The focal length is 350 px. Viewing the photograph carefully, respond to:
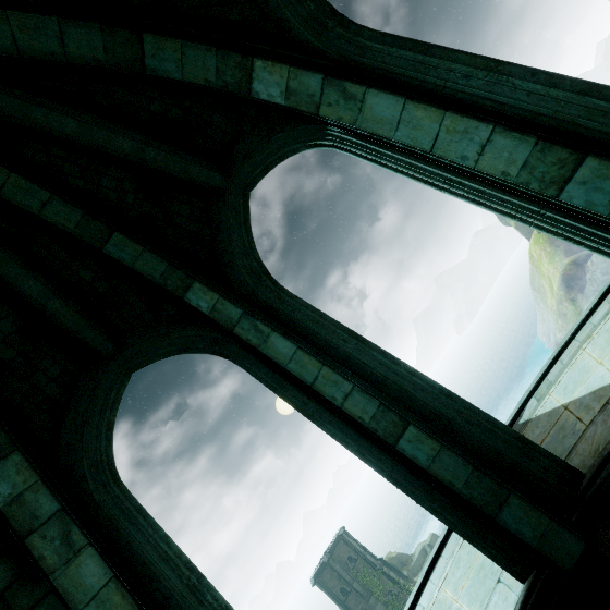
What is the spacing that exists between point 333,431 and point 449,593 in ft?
11.5

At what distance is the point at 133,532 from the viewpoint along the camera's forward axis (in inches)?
165

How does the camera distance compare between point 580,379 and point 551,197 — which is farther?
point 580,379

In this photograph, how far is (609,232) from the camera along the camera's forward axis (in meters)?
3.39

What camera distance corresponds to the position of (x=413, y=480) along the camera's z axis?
14.2 ft

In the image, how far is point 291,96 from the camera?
4002mm

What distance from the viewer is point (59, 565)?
3593 millimetres

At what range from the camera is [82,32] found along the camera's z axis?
3752 mm

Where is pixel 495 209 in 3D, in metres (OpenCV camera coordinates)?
(2.14, -1.08, 3.94)

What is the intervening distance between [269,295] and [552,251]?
66.0 m

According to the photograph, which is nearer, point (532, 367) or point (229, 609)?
point (229, 609)

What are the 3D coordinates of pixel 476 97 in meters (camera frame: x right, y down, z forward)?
(1.63, -1.98, 3.30)

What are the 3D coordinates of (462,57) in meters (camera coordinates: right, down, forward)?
(1.51, -2.38, 3.32)

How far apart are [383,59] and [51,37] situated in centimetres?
363

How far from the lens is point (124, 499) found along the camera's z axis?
4.46m

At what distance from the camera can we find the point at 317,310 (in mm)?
5195

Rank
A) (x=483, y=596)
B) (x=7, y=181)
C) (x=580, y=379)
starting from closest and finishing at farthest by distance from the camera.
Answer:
(x=7, y=181) → (x=483, y=596) → (x=580, y=379)

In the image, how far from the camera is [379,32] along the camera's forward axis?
3.63 metres

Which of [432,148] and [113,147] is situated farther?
[113,147]

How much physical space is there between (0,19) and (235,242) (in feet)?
11.4

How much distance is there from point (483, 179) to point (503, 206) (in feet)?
1.55

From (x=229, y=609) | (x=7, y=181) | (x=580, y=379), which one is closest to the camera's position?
(x=229, y=609)

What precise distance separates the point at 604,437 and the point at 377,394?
2.62 m
